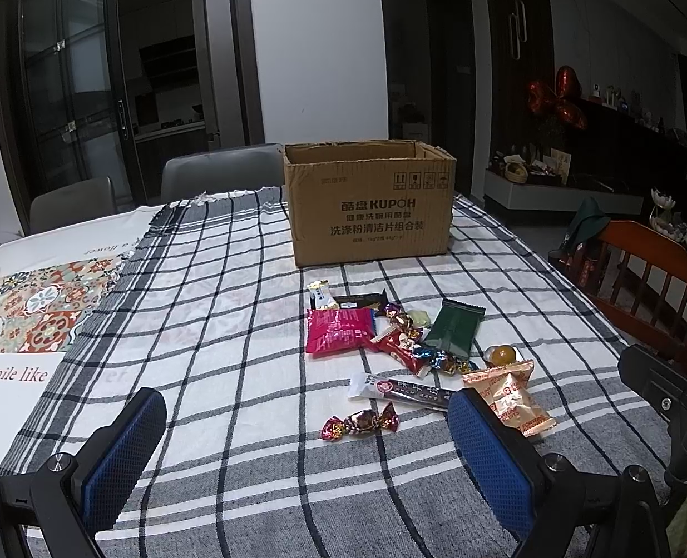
<question>How far does the camera sit from the open cardboard box seen at (370, 202)?</question>
<answer>44.3 cm.</answer>
<question>Tell me how far it is between the pink packet seen at (339, 330) and the checked cloth seen at (228, 305).</question>
<answer>15.9 cm.</answer>
<question>How far back from the lens is the checked cloth seen at (228, 305)?</question>
<answer>40.7 cm.</answer>
<question>I want to know how far the spot at pixel (253, 154) is from the camera.</question>
<answer>86.9 cm.</answer>
